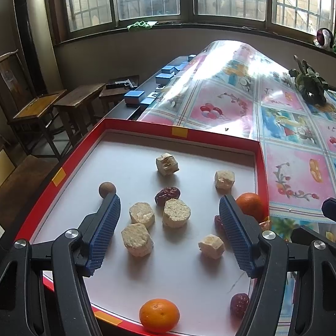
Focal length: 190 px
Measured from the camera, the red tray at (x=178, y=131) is 29.2 cm away.
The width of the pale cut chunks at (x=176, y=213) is 2.9 cm.
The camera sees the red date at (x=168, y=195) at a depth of 21.0 cm.
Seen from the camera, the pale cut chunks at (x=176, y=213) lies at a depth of 19.1 cm.
